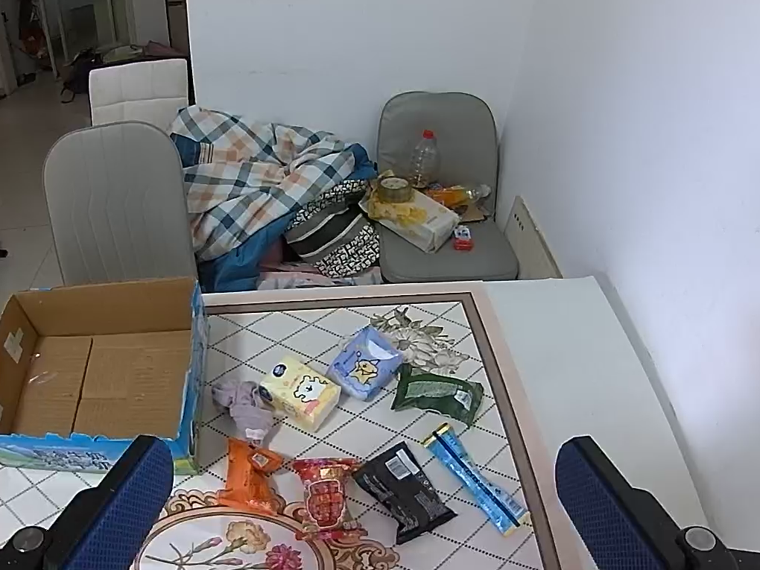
Estimate the real-world distance between the red packet located at 324,492 and the orange packet located at 251,473. Report lengths in centimeters.
About 9.8 cm, straight-line.
Estimate the real-world distance between the crumpled grey cloth located at 244,402 and the yellow tissue pack located at 302,393. Report lengths in centimeters.
About 8.4 cm, straight-line.
Estimate the real-world distance between the blue stick located at 475,480 and the black packet located at 404,492. Report lengths in centimeters.
About 9.9 cm, straight-line.
Estimate the real-world distance between the green pouch located at 436,396 and the blue tissue pack located at 365,363. Report lengths in centimeters.
About 11.6 cm, straight-line.
Which is nearer to us in this shot, the green pouch or the black packet located at 404,492?
The nearer one is the black packet.
Tell me the distance between the camera and the red packet located at 324,492. Report lengths in centimeters.
56.2 cm or so.
What's the z-distance of the blue tissue pack located at 365,363 from the camera (centimeters)?
Somewhere near 66.6 cm.
Before I do anything, I need to know how wide the blue tissue pack located at 365,363 is. Report lengths in centimeters.
Maybe 10.3 cm.
